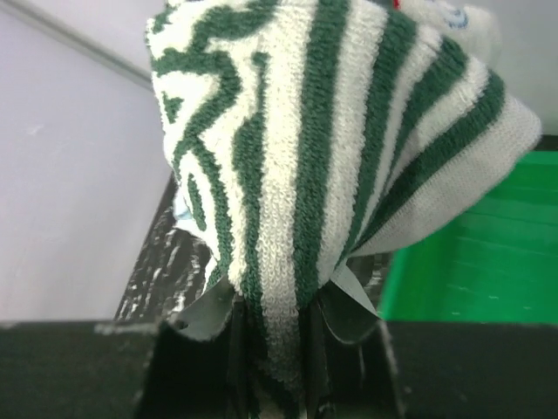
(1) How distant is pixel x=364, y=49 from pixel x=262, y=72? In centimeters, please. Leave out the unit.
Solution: 2.6
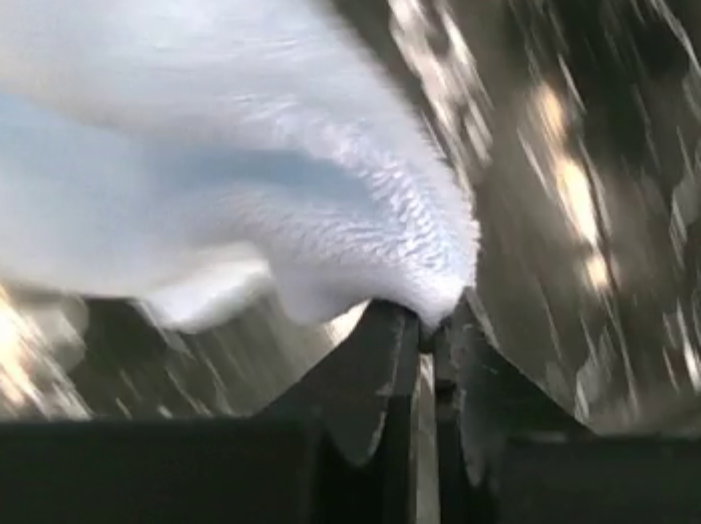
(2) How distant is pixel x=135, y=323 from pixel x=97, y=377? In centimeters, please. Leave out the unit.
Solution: 2.1
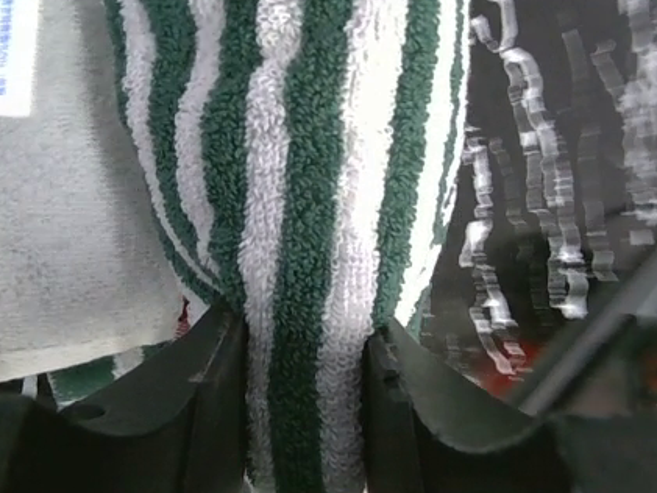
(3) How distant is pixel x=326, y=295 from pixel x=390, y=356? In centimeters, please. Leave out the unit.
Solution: 1.7
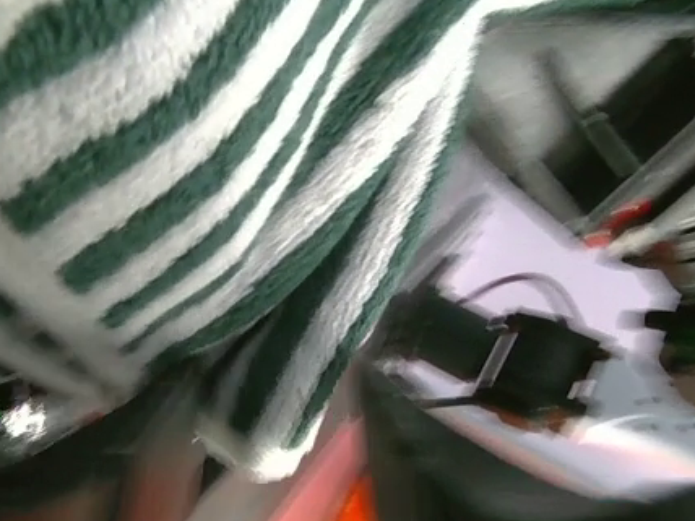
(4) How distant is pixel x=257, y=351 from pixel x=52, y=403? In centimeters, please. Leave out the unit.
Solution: 4.2
